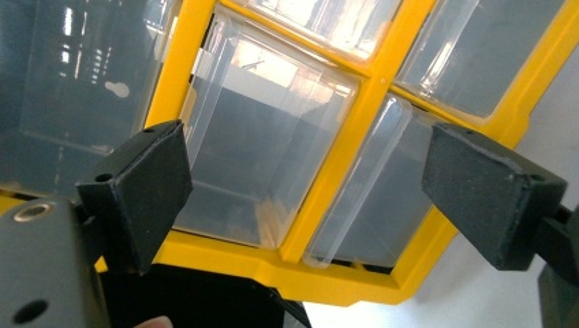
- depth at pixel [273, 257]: 18.1 centimetres.
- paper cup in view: No.
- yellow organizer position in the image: [342, 137]
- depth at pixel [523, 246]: 7.2 centimetres.
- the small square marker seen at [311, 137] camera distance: Small square marker not found.
